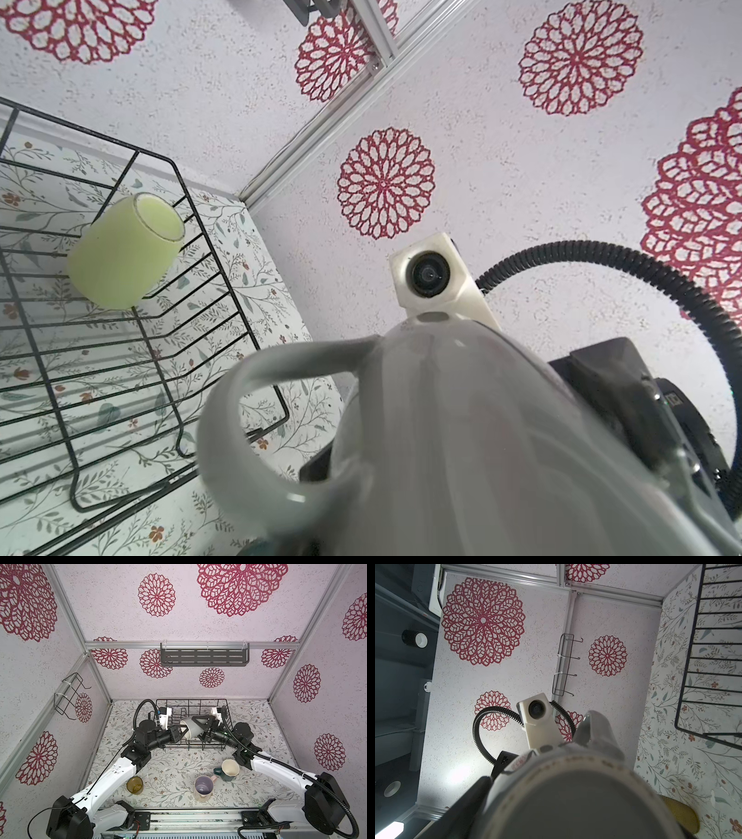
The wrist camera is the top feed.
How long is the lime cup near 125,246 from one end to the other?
around 5.0 inches
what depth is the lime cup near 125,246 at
around 14.1 inches
